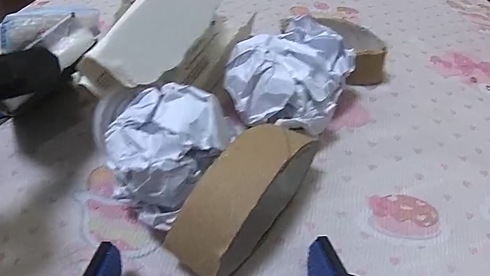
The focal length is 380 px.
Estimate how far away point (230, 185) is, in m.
0.116
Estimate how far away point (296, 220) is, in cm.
13.6
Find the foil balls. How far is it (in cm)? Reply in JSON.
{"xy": [166, 150], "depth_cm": 12.0}
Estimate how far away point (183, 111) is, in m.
0.128
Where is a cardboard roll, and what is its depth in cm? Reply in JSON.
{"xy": [242, 206], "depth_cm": 11.2}
